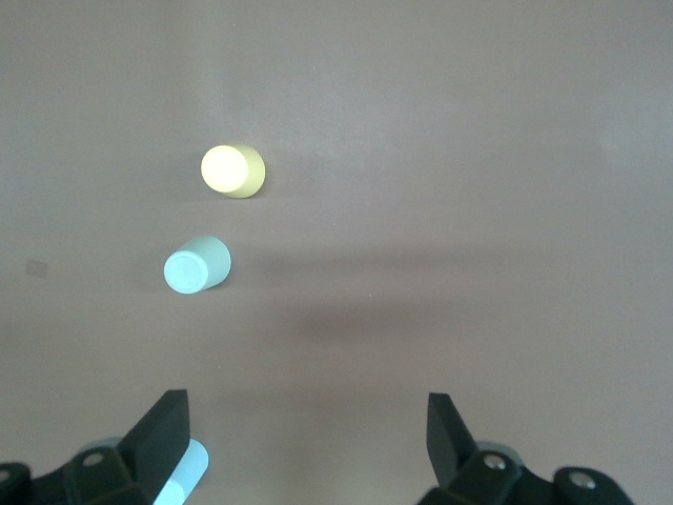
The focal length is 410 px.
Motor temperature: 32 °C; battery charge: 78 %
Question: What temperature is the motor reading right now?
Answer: The motor temperature is 32 °C.

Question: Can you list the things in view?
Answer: Cups and black gripper fingers on a plain surface.

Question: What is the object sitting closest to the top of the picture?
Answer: It is a pale yellow cup.

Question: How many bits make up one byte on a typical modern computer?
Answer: Eight bits

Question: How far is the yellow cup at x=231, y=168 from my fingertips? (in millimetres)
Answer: 391 millimetres

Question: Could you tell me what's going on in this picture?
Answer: A robot gripper with two black fingers is above a plain greyish surface with a few pastel-coloured, cup-like objects on it.

